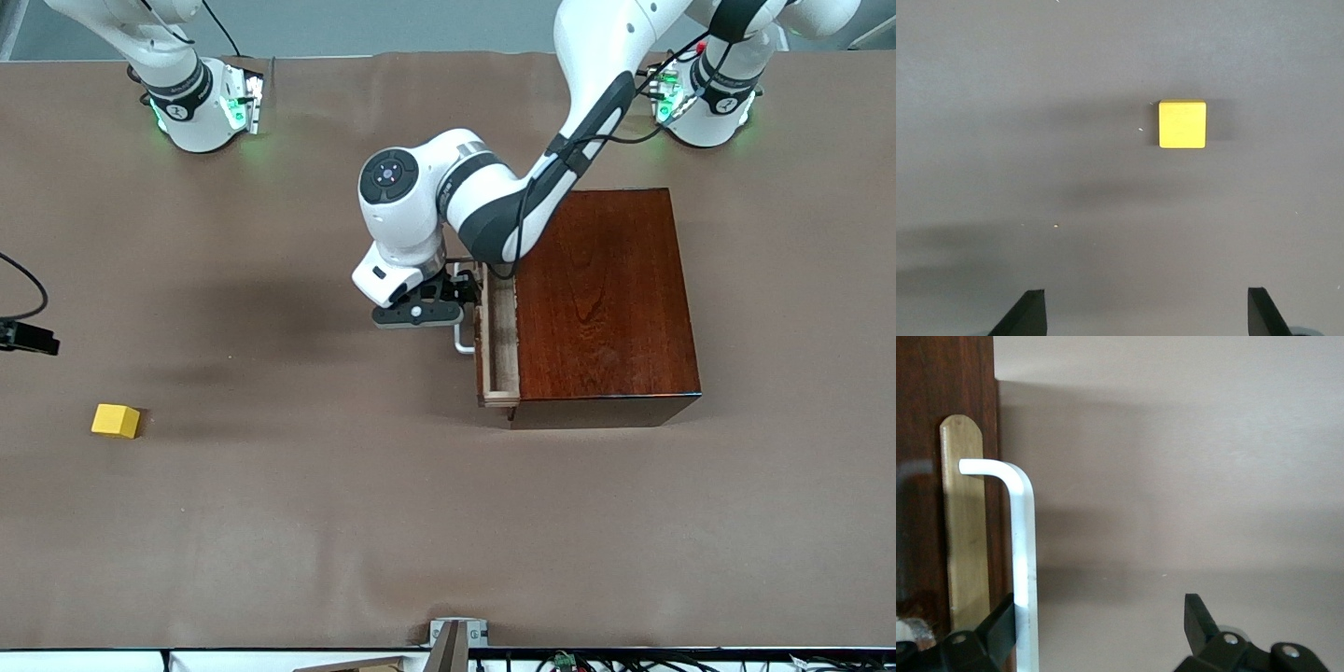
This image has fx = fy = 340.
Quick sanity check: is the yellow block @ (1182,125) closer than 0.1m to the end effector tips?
No

